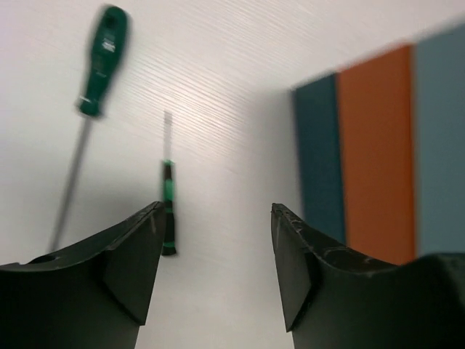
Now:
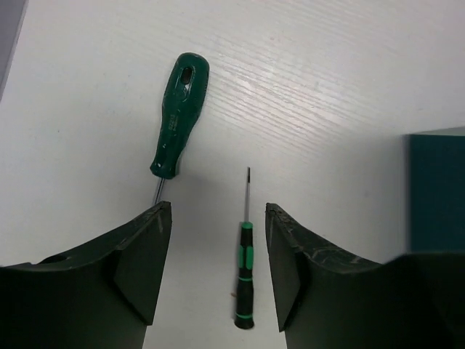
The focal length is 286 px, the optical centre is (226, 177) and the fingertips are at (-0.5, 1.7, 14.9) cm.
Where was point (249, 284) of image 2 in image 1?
[171, 214]
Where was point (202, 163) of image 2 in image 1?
[124, 104]
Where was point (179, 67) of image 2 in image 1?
[103, 15]
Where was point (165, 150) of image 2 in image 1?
[92, 88]
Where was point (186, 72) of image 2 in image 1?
[110, 20]
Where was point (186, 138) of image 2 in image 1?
[110, 81]
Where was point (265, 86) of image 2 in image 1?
[180, 43]
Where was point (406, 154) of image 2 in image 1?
[293, 105]
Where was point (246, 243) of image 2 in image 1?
[167, 177]
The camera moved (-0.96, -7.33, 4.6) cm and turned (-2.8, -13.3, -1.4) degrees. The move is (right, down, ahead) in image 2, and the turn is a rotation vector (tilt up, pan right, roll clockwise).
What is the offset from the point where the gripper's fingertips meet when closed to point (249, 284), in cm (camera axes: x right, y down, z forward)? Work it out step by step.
Match in image 1: (171, 214)
Lens distortion: small
Without the rotation = (171, 214) rotated by (2.8, 13.3, 1.4) degrees = (237, 199)
Shift in y = 199 - 284 = -85 px
Pixels from centre = 199 - 177 = 22 px
Depth = (focal length * move down - pixels from centre * move ahead) / shift = (286 * (-7.33) - 22 * 4.6) / (-85) = (-2096.38 - 101.2) / (-85) = -2197.58 / (-85) = 25.9 cm
Right of the camera = (x - centre x) * depth / focal length = (249 - 226) * 25.9 / 286 = 2.1 cm
Down from the camera = (y - centre y) * depth / focal length = (284 - 177) * 25.9 / 286 = 9.7 cm
Offset = (right, down, depth) - fingertips = (2.1, 9.7, 25.9) - (-0.5, 1.7, 14.9) = (2.6, 8.0, 11.0) cm
Would closing now pinch that exact spot? no
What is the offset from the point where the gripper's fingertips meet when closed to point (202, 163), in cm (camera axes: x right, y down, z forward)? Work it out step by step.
Match in image 1: (124, 104)
Lens distortion: small
Without the rotation = (124, 104) rotated by (2.8, 13.3, 1.4) degrees = (195, 92)
Shift in y = 92 - 163 = -71 px
Pixels from centre = 92 - 177 = -85 px
Depth = (focal length * move down - pixels from centre * move ahead) / shift = (286 * (-7.33) - (-85) * 4.6) / (-71) = (-2096.38 - (-391)) / (-71) = -1705.38 / (-71) = 24.0 cm
Right of the camera = (x - centre x) * depth / focal length = (202 - 226) * 24.0 / 286 = -2.0 cm
Down from the camera = (y - centre y) * depth / focal length = (163 - 177) * 24.0 / 286 = -1.2 cm
Offset = (right, down, depth) - fingertips = (-2.0, -1.2, 24.0) - (-0.5, 1.7, 14.9) = (-1.5, -2.9, 9.1) cm
Would closing now pinch that exact spot? no
